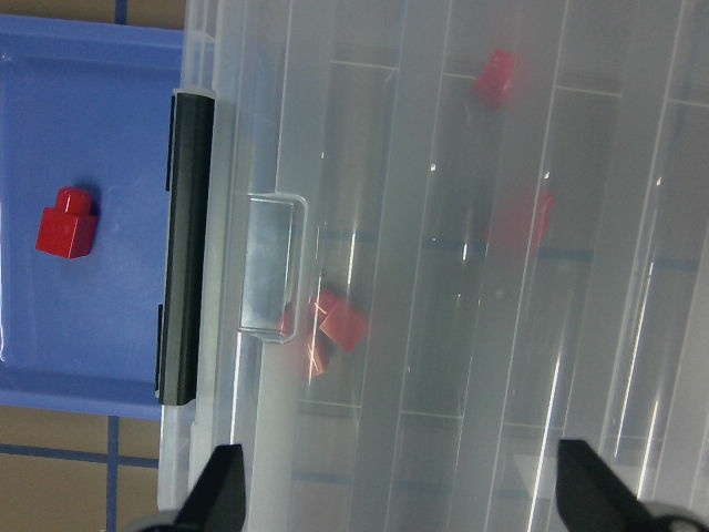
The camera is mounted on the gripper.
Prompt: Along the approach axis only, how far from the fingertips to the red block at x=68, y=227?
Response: around 11.0 inches

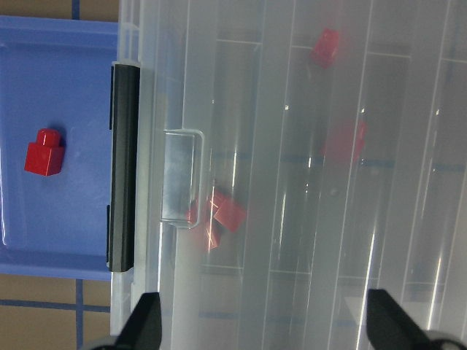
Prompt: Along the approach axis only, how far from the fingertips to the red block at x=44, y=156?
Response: around 10.9 inches

